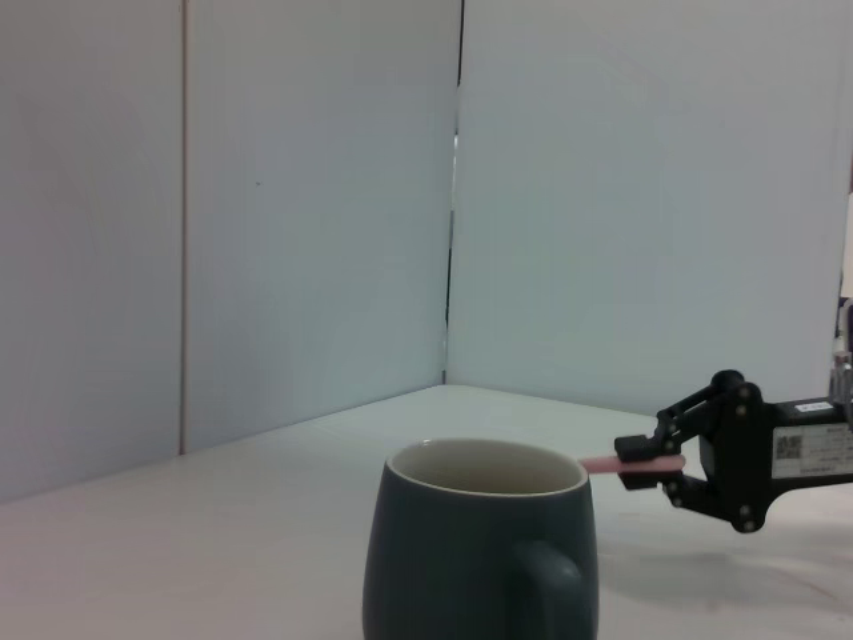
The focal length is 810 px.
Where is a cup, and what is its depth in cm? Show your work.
Location: (481, 554)
Edges: (371, 540), (595, 540)
Size in the image = 595 − 371 = 224 px
Actual size ≈ 8.2 cm
Depth = focal length × actual size / size in the image = 810 × 8.2 / 224 = 29.7 cm
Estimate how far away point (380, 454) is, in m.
0.656
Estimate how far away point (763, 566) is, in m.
0.466
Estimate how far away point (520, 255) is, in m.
0.929
